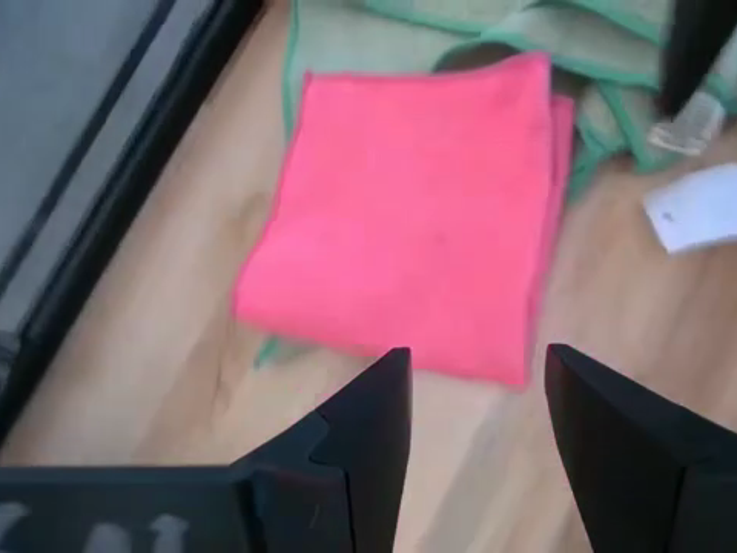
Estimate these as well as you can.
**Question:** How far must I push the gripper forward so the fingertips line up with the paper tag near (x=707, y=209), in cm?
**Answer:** 13.4 centimetres.

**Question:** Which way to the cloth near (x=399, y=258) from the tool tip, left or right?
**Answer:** Left.

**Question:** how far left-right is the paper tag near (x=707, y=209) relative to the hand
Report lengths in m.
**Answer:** Right by 0.120 metres.

